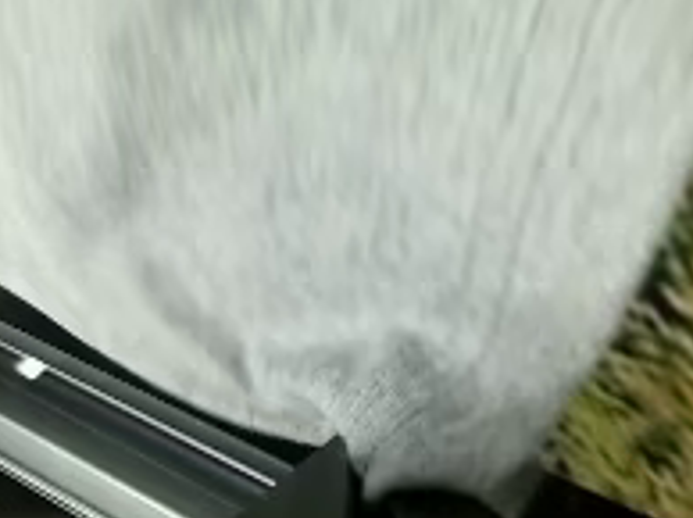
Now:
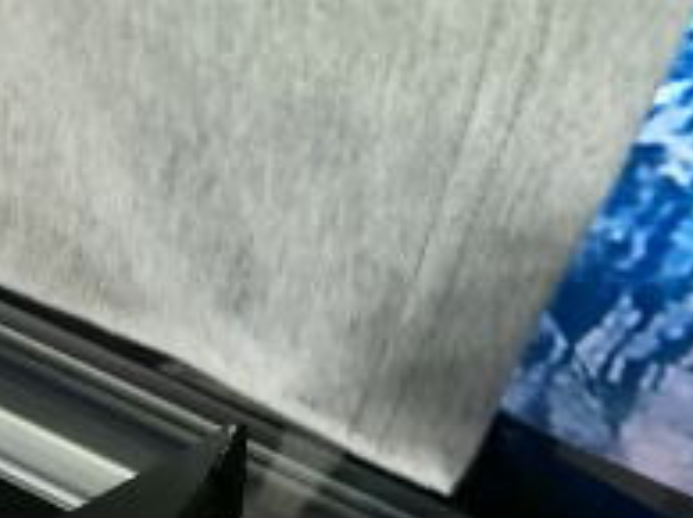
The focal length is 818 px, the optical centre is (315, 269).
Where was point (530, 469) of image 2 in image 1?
on the gripper
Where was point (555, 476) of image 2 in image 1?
on the gripper
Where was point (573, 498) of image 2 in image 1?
on the gripper
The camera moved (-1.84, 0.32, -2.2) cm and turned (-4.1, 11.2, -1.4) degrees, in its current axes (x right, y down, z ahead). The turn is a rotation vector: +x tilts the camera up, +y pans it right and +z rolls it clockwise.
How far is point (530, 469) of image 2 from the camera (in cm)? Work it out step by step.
Same point in image 1: it moves with the camera, so can't triangulate
Depth by eye ≈ 16.8 cm
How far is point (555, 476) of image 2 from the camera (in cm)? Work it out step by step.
Same point in image 1: it moves with the camera, so can't triangulate
Depth by eye ≈ 15.9 cm
